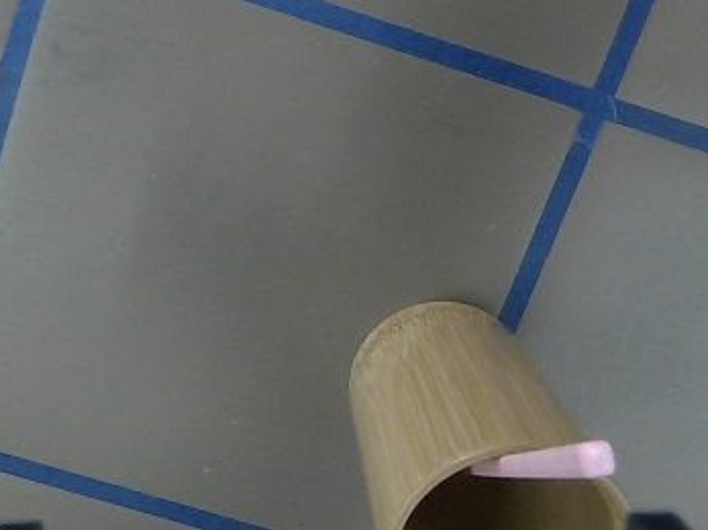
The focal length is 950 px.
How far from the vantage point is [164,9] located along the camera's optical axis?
1.232ft

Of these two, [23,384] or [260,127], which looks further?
[23,384]

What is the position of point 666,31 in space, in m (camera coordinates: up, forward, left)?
(0.096, 0.398, -0.128)

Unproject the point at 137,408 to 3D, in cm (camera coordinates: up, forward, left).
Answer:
(-6.5, 42.9, 9.8)

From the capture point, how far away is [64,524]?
1.455 feet

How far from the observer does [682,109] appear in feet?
1.34

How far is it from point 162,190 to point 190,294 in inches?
1.91

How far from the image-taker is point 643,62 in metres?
0.40

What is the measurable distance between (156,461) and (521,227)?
0.20 m

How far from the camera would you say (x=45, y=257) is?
40.3cm

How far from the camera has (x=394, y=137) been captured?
1.316ft

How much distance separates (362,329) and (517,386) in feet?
0.31

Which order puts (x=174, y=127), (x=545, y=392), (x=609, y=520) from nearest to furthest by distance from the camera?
(x=609, y=520), (x=545, y=392), (x=174, y=127)

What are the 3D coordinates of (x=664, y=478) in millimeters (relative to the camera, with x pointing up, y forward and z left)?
(-98, 462, -142)

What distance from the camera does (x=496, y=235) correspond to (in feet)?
1.37

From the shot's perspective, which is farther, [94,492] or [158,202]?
[94,492]

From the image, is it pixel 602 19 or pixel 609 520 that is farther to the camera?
pixel 602 19

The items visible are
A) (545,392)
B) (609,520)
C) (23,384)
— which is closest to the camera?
(609,520)

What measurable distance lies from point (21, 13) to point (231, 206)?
0.12 metres

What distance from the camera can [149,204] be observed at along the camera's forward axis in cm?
40.0

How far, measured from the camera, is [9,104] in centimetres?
38.2

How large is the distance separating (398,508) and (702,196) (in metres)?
0.20

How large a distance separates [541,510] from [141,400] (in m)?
0.18
